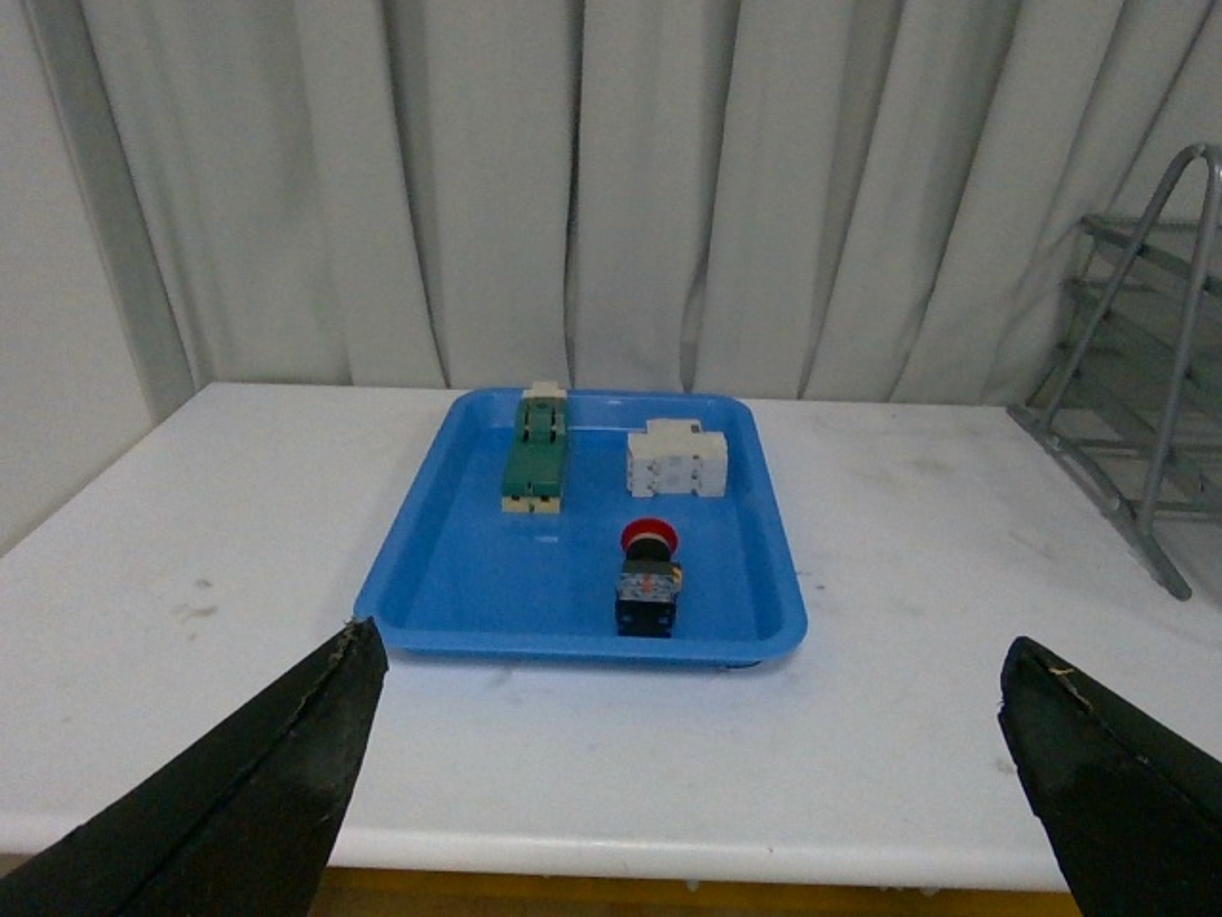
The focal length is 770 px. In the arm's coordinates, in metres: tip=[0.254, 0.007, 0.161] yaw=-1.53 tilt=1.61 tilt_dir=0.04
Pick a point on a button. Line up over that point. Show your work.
Button: at (650, 575)
Where the gripper would land: below the image
Offset right in the image ~ 0.022 m
Offset up in the image ~ 0.300 m
Image right, in the arm's axes = (cos(yaw), sin(yaw)) = (cos(-1.53), sin(-1.53)) = (0.041, -0.999)
Image up, in the arm's axes = (-sin(yaw), cos(yaw)) = (0.999, 0.041)
Move = offset right * image right + offset up * image up = 0.022 * (0.041, -0.999) + 0.300 * (0.999, 0.041) = (0.301, -0.010) m
New position = tip + move = (0.254, 0.007) + (0.301, -0.010) = (0.555, -0.003) m
Length of the move = sqrt(0.301**2 + (-0.010)**2) = 0.301 m
Already lined up (within 0.02 m)? 0.301 >= 0.02, so no
